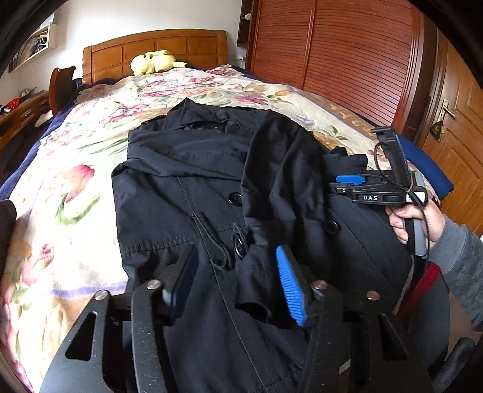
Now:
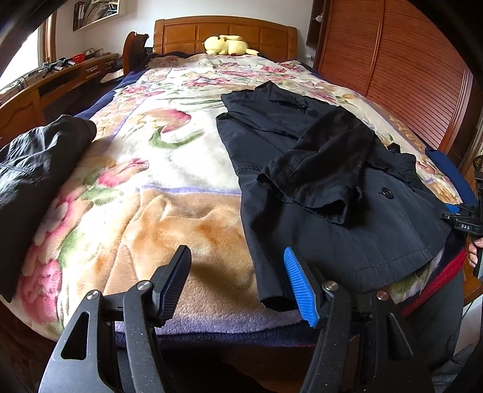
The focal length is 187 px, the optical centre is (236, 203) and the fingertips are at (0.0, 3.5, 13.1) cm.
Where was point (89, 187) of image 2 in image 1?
[17, 285]
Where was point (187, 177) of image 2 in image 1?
[82, 269]
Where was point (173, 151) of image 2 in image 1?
[73, 229]
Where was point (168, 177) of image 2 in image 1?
[67, 271]
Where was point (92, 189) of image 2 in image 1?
[19, 289]
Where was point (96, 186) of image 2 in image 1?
[21, 285]
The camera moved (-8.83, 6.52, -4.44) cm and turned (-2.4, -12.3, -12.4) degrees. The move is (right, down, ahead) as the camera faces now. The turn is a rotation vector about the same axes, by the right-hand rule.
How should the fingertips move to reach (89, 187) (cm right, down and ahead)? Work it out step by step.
Match in image 1: (17, 285)
Lens distortion: too large to triangulate
Depth ≈ 19.8 cm
Right of the camera ≈ -20.3 cm
Down from the camera ≈ -2.2 cm
Offset = (right, down, depth) − fingertips = (-20.3, -2.2, 19.8) − (0.0, 3.5, 13.1) = (-20.3, -5.7, 6.7) cm
Between the fingers? no
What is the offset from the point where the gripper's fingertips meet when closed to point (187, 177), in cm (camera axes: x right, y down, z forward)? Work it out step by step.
Match in image 1: (82, 269)
Lens distortion: too large to triangulate
Depth ≈ 22.9 cm
Right of the camera ≈ -6.1 cm
Down from the camera ≈ -3.3 cm
Offset = (right, down, depth) − fingertips = (-6.1, -3.3, 22.9) − (0.0, 3.5, 13.1) = (-6.1, -6.8, 9.8) cm
Between the fingers? no
